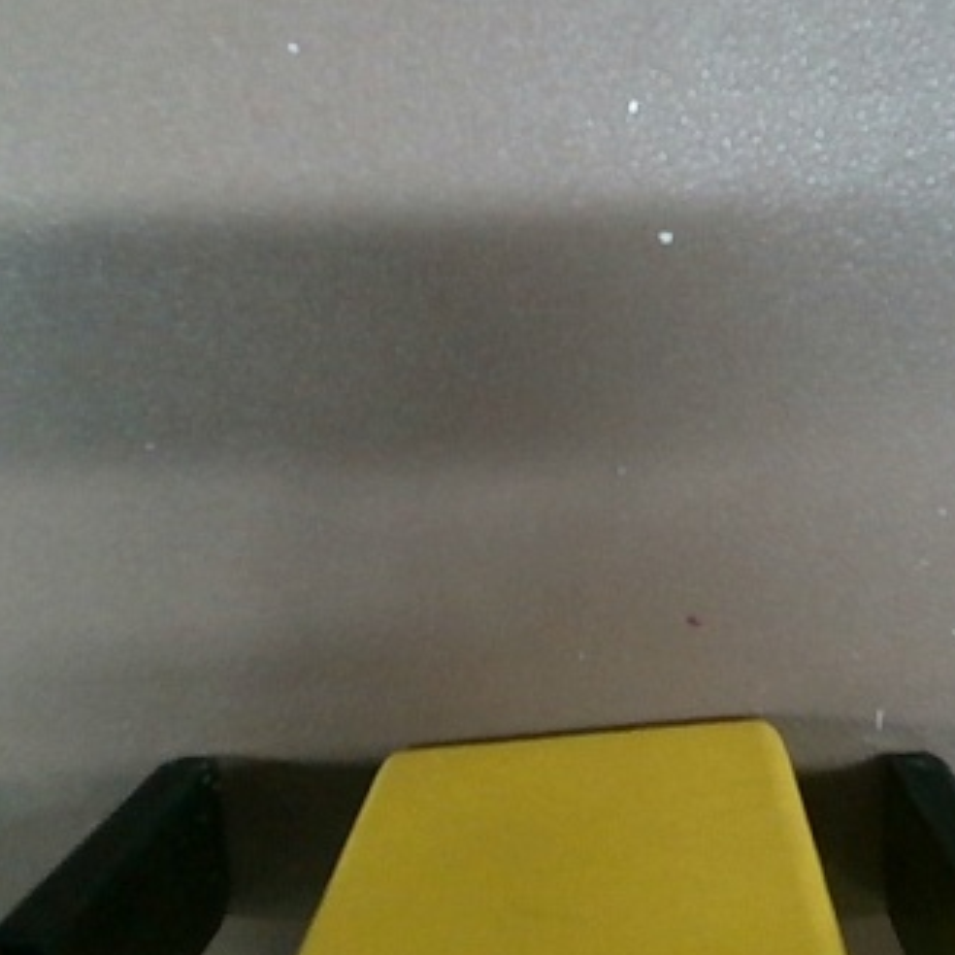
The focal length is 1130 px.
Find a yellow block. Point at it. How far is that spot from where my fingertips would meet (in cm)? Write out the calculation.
Where the fingertips would meet: pixel (558, 784), depth ≈ 16.4 cm
Yellow block: pixel (583, 901), depth ≈ 10.9 cm
Ahead = object depth − fingertip depth = 10.9 − 16.4 = -5.5 cm
Right of the fingertips ≈ 0.6 cm
Down from the fingertips ≈ -0.9 cm
Distance = √(ahead² + right² + down²) = √((-5.5)² + 0.6² + (-0.9)²) = 5.6 cm
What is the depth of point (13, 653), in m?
0.138
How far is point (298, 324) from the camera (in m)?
0.134
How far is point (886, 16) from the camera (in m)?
0.129
